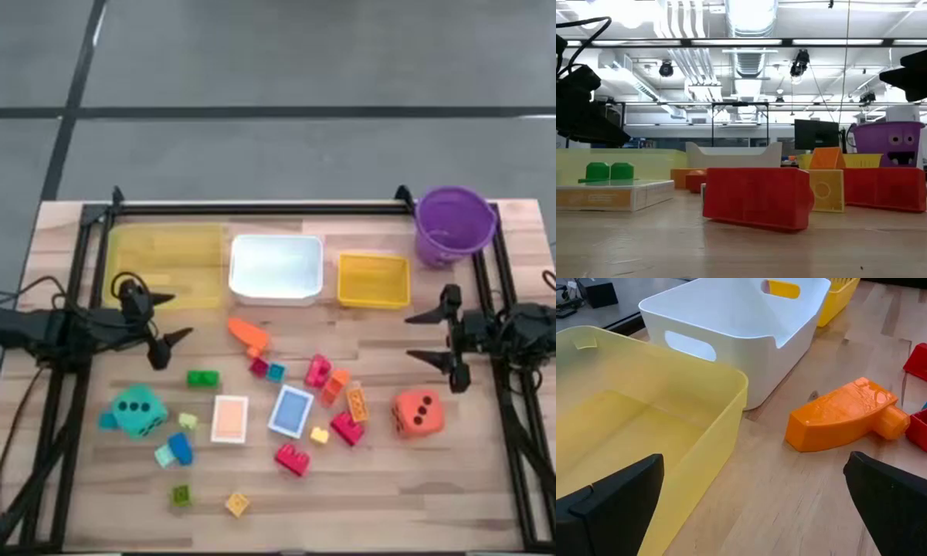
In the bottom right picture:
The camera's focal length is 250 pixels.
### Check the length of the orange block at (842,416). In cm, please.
9.4 centimeters

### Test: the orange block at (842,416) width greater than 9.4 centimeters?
no

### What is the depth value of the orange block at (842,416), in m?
0.199 meters

